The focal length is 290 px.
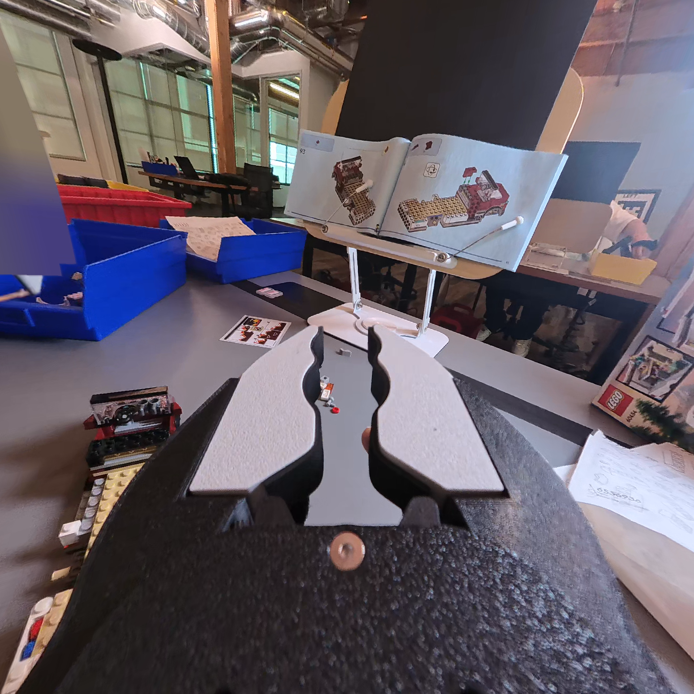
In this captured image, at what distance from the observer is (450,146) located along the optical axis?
346 millimetres

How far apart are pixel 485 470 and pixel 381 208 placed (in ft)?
1.32

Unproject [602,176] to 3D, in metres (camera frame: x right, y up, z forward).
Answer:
(1.018, 0.677, 1.159)

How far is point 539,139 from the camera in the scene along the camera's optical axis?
32.1 cm

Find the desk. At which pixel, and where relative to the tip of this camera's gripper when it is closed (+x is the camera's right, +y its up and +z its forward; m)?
(112, 368), offset (-0.274, -0.033, 0.196)

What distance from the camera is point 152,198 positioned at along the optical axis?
35.36 inches

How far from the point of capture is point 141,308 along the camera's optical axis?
0.47 m

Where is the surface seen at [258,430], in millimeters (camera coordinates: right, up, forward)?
(-23, -22, 76)

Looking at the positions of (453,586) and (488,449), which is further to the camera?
(488,449)

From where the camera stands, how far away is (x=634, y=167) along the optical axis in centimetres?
437.5

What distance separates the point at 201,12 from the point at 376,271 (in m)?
4.98

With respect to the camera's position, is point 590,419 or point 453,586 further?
point 590,419

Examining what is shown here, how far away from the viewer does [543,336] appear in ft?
8.38

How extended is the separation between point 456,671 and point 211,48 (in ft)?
17.63

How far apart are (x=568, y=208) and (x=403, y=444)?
5.542ft

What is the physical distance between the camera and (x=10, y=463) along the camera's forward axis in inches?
8.84

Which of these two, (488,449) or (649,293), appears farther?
(649,293)

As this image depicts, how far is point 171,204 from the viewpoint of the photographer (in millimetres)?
752
